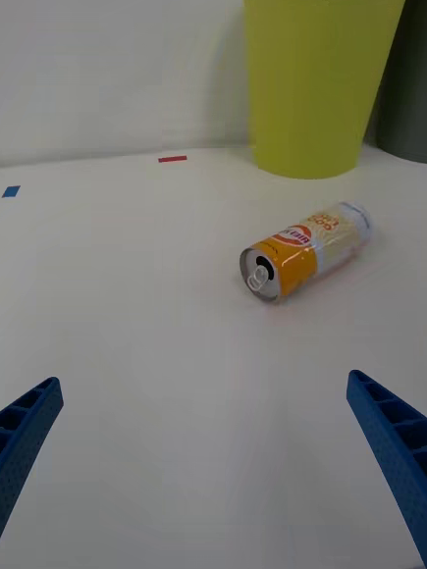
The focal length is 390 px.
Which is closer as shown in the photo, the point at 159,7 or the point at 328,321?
the point at 328,321

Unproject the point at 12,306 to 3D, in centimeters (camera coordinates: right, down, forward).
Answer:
(-18.5, 2.0, 35.1)

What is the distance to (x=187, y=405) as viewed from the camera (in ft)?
0.871

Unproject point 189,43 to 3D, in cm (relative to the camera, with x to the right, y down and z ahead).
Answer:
(-3.5, -35.5, 55.5)

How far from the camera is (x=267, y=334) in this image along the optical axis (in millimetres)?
315

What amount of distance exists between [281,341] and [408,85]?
17.71 inches

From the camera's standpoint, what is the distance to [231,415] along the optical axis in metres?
0.258

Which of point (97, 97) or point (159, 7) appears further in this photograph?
point (97, 97)

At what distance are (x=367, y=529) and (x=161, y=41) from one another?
0.611 m

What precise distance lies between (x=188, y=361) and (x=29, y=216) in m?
0.323

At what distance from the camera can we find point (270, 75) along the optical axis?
469 millimetres

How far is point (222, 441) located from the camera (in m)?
0.244

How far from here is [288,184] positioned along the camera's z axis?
53.0cm

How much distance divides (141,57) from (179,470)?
0.557 metres

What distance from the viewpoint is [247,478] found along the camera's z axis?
0.744 ft

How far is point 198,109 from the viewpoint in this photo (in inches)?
24.20

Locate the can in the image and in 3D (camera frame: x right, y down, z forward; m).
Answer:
(305, 251), at (0.079, -0.028, 0.330)

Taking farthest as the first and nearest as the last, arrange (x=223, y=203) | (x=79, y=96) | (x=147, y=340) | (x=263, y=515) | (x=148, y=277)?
(x=79, y=96) > (x=223, y=203) > (x=148, y=277) > (x=147, y=340) > (x=263, y=515)
